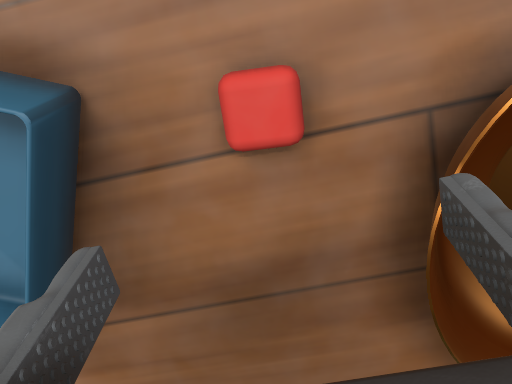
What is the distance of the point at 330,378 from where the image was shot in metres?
0.384

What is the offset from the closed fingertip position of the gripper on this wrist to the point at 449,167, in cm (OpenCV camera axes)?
(10.6, -2.9, 10.8)

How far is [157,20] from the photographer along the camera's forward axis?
27.5cm

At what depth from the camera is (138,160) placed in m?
0.312

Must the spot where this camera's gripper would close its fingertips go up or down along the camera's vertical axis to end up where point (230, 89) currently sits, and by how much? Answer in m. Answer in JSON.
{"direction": "up", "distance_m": 0.076}

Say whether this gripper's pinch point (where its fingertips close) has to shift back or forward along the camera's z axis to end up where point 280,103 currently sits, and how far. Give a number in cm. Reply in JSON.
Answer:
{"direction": "forward", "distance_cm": 11.9}

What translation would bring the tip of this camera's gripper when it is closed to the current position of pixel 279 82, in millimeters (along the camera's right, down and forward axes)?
(9, -79, 115)

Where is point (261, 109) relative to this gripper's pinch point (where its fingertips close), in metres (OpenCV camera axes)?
(-0.001, -0.064, 0.121)

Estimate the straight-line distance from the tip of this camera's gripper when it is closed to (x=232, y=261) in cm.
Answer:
19.4

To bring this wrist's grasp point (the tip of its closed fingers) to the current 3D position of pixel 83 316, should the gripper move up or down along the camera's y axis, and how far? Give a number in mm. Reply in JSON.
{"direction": "down", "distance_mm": 21}

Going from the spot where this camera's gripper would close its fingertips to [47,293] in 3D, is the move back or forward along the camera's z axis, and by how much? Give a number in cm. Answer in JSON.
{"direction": "back", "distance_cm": 2.1}

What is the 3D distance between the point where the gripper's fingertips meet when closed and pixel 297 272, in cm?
19.9

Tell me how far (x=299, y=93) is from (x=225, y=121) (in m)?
0.048

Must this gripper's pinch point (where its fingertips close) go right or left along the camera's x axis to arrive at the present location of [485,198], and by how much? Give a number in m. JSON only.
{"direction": "right", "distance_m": 0.057}

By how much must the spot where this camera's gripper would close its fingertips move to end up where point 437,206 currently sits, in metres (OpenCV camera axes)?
(0.094, -0.008, 0.096)

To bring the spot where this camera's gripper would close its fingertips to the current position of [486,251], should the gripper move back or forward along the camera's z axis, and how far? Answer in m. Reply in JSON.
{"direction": "back", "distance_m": 0.040}

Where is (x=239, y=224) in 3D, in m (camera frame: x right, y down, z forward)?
(-0.012, 0.023, 0.329)

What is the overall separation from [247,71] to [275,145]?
48mm

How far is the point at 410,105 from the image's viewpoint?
291 millimetres

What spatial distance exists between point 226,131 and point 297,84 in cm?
5.2
